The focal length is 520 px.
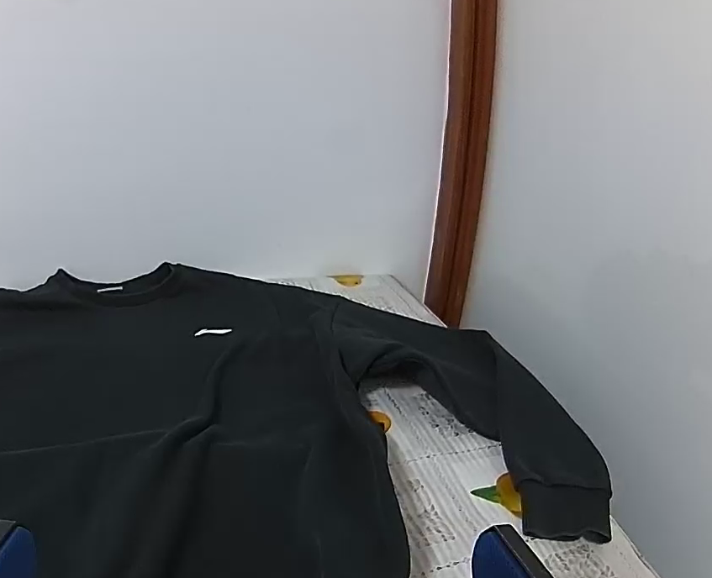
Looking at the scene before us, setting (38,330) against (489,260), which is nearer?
(38,330)

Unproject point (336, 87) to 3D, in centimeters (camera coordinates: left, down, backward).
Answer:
(1.8, -30.4, -74.4)

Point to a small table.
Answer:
[468, 562]

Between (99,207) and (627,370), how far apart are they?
2.429 feet

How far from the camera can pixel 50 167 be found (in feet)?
2.087

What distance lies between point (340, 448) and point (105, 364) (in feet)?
0.929

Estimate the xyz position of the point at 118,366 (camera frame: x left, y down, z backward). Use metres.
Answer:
(0.259, 0.081, -0.520)

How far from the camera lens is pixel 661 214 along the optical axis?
1.663 feet

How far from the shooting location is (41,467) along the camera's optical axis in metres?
0.353

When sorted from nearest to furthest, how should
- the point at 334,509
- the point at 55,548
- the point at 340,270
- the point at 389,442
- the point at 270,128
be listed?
the point at 55,548, the point at 334,509, the point at 389,442, the point at 270,128, the point at 340,270

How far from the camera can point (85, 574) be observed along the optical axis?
0.275m

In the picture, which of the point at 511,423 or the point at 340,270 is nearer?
the point at 511,423

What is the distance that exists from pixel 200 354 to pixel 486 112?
1.866 ft

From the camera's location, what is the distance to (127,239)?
71.7 centimetres

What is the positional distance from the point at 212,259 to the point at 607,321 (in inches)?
22.44

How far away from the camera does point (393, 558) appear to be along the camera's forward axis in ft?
1.109

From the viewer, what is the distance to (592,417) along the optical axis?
613 mm

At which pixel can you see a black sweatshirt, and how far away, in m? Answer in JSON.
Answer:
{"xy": [110, 479], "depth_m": 0.356}

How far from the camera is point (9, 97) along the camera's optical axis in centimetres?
57.6
